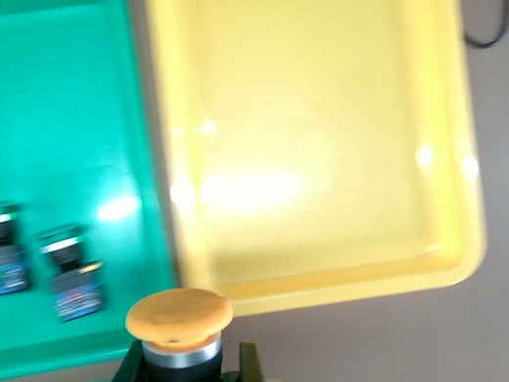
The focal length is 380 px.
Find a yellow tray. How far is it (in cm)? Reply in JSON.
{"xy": [315, 108], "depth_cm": 35.2}
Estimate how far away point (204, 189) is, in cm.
34.5
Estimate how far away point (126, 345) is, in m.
0.324
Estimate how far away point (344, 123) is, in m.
0.354
